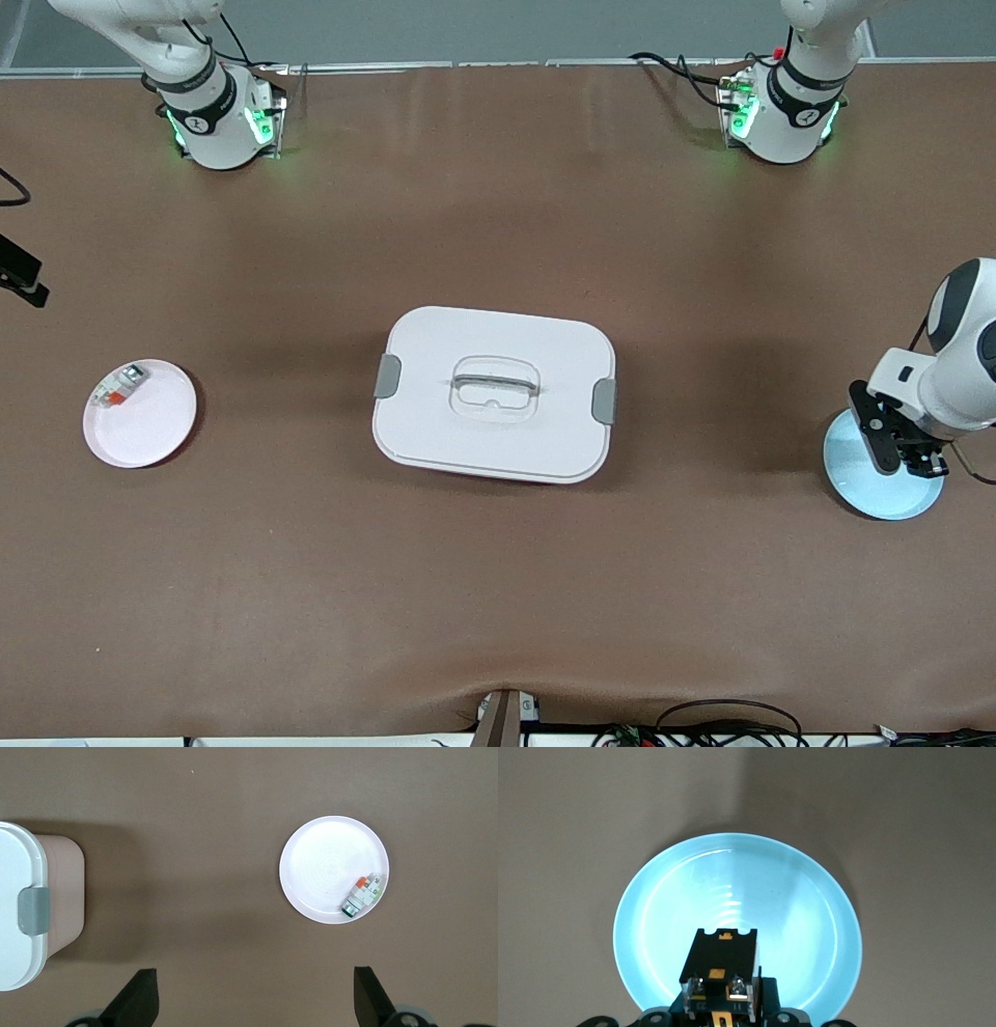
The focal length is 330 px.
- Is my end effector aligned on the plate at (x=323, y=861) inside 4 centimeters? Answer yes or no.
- no
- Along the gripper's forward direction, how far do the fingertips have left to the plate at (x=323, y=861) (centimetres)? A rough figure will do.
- 42 centimeters from the fingertips.
